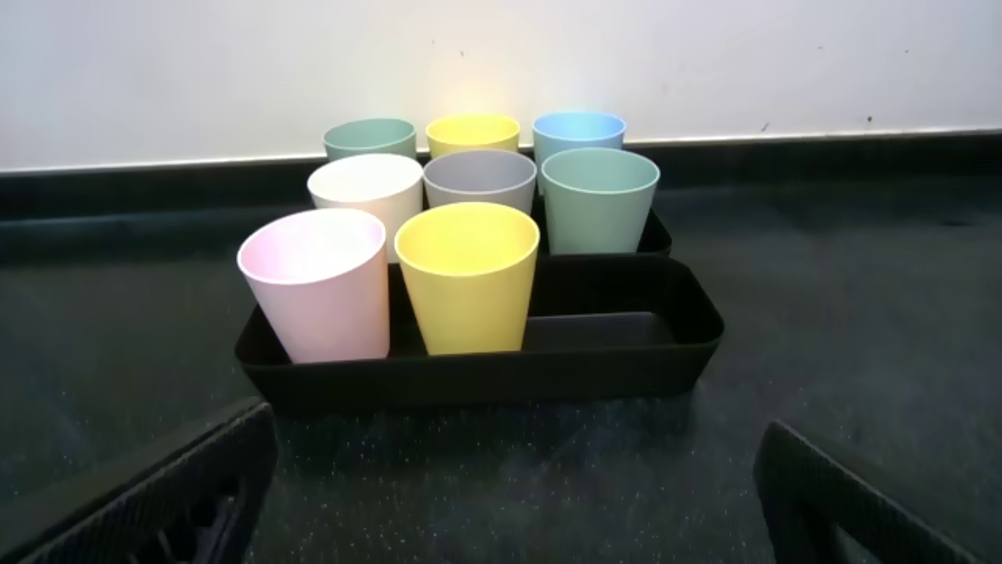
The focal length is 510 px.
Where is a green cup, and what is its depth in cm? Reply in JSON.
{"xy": [373, 130], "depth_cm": 45.6}
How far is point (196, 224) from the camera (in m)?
0.493
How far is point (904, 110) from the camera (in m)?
0.482
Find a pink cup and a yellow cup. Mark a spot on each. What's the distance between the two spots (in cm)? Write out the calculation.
Pink cup: at (310, 259), depth ≈ 30.0 cm
Yellow cup: at (467, 243), depth ≈ 30.3 cm
Difference across the image ≈ 9.3 cm
Depth difference = 30.3 − 30.0 = 0.3 cm
Distance = √(difference across the image² + depth difference²) = √(9.3² + 0.3²) = 9.3 cm
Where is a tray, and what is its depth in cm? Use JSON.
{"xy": [623, 328], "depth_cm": 34.0}
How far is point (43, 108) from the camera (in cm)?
47.9
